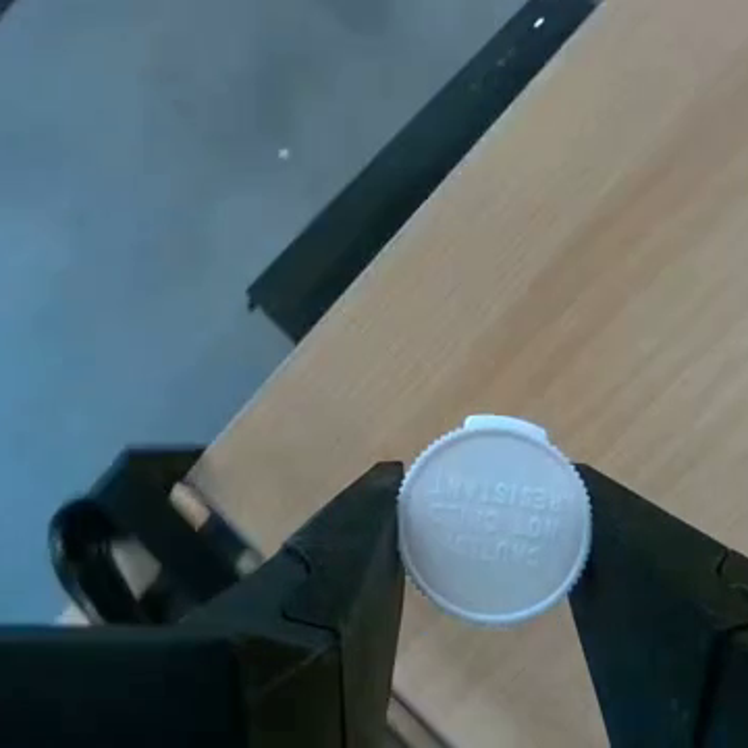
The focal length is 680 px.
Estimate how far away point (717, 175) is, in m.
0.148
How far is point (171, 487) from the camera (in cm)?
13.8
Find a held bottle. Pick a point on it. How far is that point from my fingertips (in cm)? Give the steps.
Where the fingertips would meet: pixel (494, 497), depth ≈ 11.0 cm
Held bottle: pixel (493, 518), depth ≈ 9.0 cm
Ahead = object depth - fingertip depth = 9.0 - 11.0 = -2.0 cm
Right of the fingertips ≈ -0.2 cm
Down from the fingertips ≈ -0.1 cm
Distance = √(ahead² + right² + down²) = √((-2.0)² + (-0.2)² + (-0.1)²) = 2.0 cm
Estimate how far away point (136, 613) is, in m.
0.292
